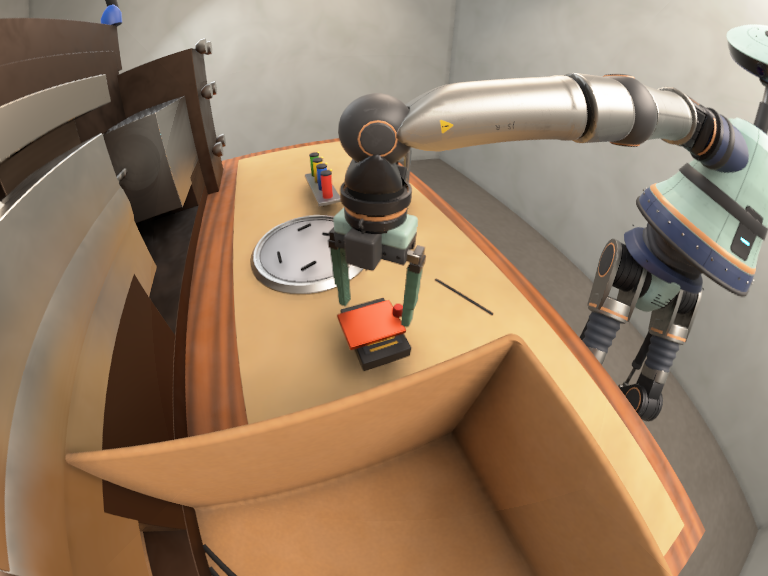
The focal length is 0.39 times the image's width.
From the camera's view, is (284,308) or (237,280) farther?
(237,280)

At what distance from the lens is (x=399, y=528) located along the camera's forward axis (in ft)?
0.85

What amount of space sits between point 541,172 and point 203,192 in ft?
6.83

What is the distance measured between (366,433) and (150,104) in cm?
97.3

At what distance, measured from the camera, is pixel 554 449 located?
171 millimetres

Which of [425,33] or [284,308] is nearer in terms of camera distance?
[284,308]

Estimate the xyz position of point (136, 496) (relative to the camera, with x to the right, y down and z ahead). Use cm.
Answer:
(-23.1, 19.5, 15.7)

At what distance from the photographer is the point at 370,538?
0.817 ft

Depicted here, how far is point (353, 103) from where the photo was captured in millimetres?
209

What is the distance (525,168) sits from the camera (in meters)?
1.97

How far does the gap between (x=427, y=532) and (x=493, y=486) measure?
0.09 metres

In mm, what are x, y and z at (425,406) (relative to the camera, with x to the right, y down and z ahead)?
(32, 92, 216)

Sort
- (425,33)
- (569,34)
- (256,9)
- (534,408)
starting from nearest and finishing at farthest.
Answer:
(534,408) → (569,34) → (256,9) → (425,33)

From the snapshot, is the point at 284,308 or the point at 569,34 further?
the point at 569,34

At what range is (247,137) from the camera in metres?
2.11

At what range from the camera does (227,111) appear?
1.88 metres

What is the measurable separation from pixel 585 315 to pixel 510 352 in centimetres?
166.0

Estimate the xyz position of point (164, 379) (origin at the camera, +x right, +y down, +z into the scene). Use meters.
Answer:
(-0.300, 0.125, 0.314)

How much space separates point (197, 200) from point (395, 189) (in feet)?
2.30

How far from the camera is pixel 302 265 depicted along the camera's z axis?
561 millimetres

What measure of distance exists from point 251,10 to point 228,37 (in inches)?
10.90

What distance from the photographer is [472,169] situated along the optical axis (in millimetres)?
2568

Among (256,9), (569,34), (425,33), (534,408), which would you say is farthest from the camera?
(425,33)
